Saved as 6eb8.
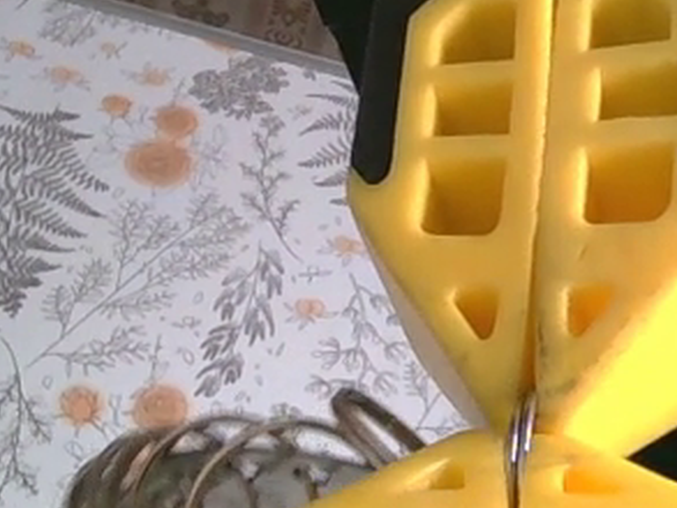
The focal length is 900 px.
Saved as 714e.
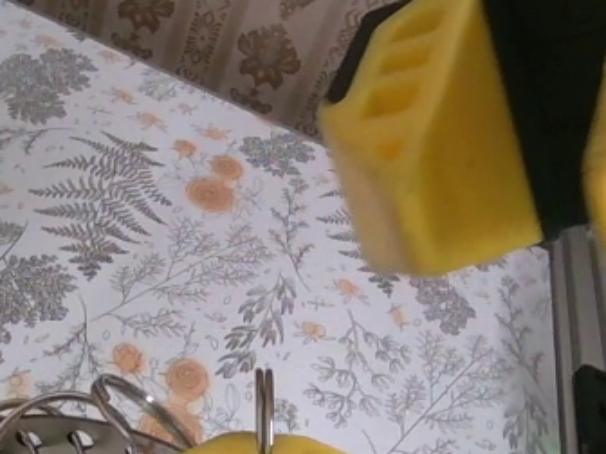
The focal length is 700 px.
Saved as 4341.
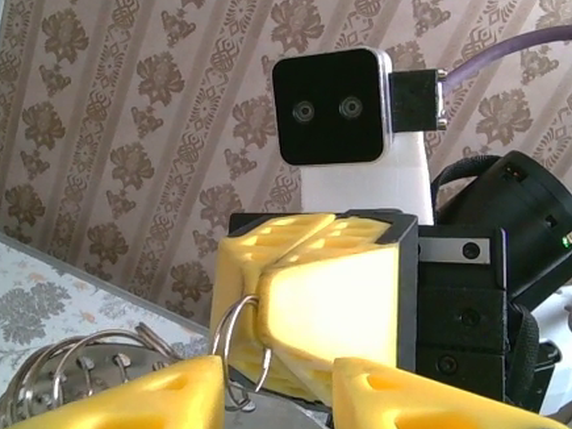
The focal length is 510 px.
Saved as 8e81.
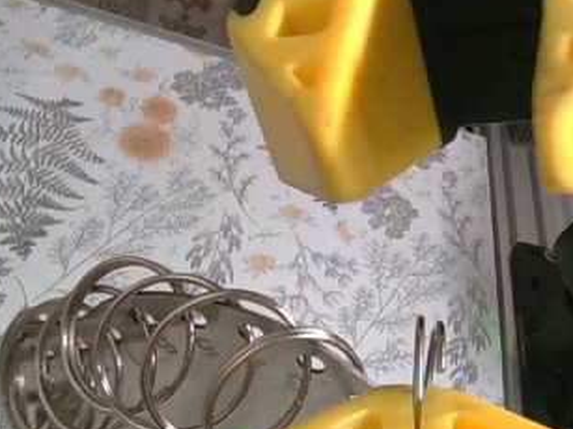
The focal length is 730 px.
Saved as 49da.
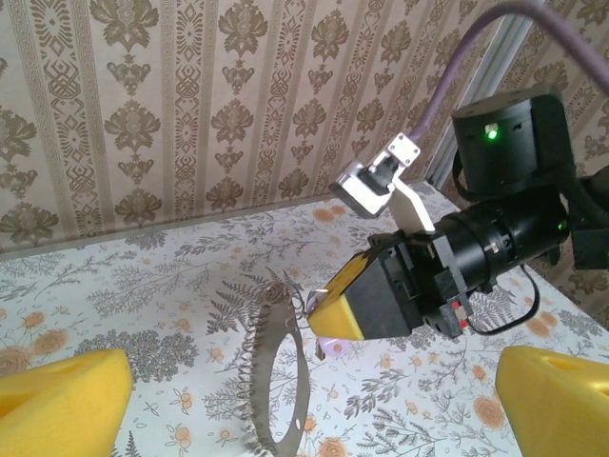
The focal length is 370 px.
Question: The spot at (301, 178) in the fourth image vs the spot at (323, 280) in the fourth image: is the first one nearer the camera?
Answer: Yep.

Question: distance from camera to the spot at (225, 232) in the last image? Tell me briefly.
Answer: It's about 61.0 centimetres away.

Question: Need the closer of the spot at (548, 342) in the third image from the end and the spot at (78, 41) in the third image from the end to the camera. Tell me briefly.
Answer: The spot at (548, 342) in the third image from the end, it seems.

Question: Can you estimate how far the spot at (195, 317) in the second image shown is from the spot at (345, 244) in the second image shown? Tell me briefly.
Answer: I get 16.1 centimetres.

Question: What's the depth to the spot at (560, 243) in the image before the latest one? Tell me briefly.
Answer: Roughly 49.0 centimetres from the viewpoint.

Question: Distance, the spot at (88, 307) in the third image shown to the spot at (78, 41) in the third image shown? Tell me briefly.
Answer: Straight line: 35.6 centimetres.

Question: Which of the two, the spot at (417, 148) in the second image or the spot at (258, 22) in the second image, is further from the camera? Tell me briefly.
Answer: The more distant is the spot at (258, 22) in the second image.

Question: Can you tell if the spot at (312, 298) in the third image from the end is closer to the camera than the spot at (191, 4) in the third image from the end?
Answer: Yep.

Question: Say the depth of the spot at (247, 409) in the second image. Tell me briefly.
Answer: 43.6 centimetres or so.

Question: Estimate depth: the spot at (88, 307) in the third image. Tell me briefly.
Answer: I'd estimate 67.9 centimetres.

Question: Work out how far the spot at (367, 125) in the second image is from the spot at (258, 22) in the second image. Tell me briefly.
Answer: About 60.7 centimetres, straight-line.

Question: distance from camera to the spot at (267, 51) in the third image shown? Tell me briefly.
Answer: 64.2 centimetres, roughly.

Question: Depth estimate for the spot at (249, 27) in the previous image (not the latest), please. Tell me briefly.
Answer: Looks like 12.6 centimetres.

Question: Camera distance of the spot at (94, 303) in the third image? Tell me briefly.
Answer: It's about 69.0 centimetres away.

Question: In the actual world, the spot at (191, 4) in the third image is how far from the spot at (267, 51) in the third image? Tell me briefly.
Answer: My estimate is 11.3 centimetres.

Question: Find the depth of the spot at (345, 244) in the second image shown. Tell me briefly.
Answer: Close to 58.3 centimetres.

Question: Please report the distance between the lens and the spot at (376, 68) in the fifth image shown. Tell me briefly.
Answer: Estimated at 64.6 centimetres.

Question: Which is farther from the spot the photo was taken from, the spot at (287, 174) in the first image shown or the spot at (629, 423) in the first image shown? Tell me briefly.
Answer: Probably the spot at (287, 174) in the first image shown.

